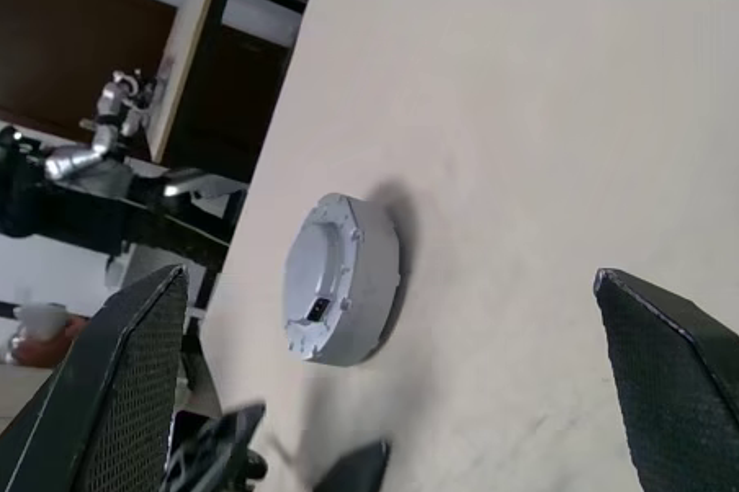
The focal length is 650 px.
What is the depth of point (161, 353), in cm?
8.7
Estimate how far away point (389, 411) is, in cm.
29.1
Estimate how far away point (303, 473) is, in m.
0.355
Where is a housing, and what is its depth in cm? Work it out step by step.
Pixel: (342, 277)
Edge pixels: (324, 363), (357, 198)
Size in pixels = sqrt((357 - 324)^2 + (363 - 198)^2) = 168 px
Actual size ≈ 8.7 cm
Depth = focal length * actual size / size in pixels = 650 * 8.7 / 168 = 33.7 cm
